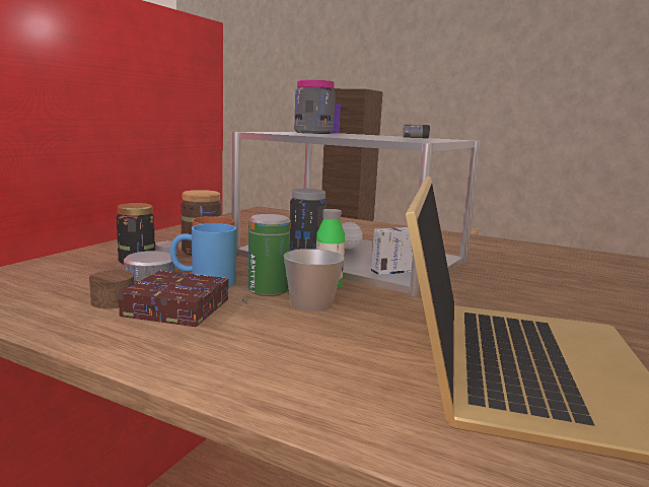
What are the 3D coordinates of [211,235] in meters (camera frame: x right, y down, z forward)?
(-0.181, -0.012, 0.830)

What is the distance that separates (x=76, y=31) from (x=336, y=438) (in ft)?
3.568

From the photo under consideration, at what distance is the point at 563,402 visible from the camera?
1.751 ft

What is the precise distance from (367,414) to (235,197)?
61.8 cm

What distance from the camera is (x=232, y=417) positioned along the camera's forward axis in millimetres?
493

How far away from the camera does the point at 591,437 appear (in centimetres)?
47.7

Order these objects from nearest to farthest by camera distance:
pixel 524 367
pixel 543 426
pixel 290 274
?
pixel 543 426 < pixel 524 367 < pixel 290 274

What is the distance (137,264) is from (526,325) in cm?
60.2

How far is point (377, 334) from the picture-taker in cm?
70.7

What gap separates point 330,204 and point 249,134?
152.6 centimetres

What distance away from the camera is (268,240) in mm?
804

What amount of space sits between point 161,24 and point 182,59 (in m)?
0.110

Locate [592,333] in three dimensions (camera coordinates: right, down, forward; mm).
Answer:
(356, 120, 720)

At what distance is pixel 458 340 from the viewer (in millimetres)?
672

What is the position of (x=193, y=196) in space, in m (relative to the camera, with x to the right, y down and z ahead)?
(-0.256, -0.092, 1.011)

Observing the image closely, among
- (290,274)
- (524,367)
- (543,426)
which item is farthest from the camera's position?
(290,274)

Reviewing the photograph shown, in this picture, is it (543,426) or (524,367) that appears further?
(524,367)

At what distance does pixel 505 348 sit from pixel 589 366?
0.091m

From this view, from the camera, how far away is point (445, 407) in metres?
0.495

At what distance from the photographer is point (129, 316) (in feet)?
2.338

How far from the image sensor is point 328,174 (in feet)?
8.156
